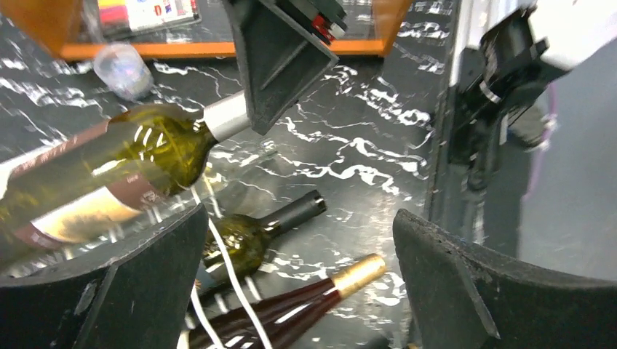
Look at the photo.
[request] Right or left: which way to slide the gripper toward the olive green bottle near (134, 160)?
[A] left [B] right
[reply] [A]
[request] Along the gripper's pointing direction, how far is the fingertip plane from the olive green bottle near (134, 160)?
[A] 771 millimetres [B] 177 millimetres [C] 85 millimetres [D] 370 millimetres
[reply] [C]
